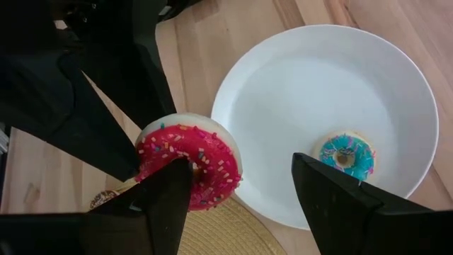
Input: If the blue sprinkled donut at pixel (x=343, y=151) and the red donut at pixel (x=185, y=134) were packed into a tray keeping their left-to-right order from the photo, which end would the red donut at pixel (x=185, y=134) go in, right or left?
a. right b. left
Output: b.
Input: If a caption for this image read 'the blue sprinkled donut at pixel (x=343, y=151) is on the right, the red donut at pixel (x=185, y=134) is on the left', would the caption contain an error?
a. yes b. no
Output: b.
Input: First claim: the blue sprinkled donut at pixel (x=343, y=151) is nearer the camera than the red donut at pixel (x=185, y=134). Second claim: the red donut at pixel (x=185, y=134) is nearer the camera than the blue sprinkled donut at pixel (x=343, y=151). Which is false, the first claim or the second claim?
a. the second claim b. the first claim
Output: b.
